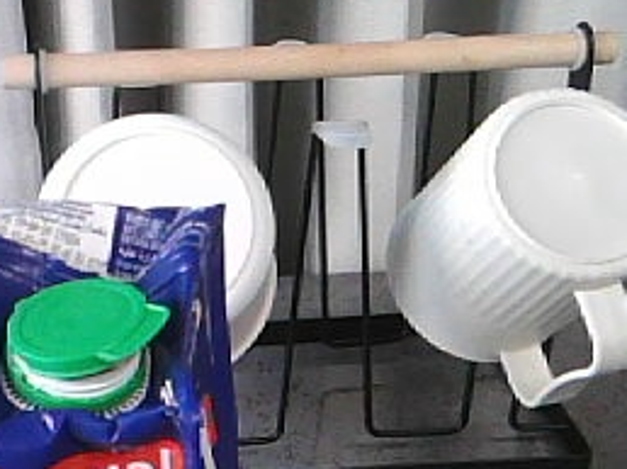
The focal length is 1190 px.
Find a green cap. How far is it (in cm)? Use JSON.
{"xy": [78, 329], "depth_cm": 24.4}
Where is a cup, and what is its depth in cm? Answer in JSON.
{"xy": [552, 202], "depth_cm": 42.2}
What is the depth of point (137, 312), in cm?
24.7
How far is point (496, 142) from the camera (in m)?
0.424
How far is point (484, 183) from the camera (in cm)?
42.2
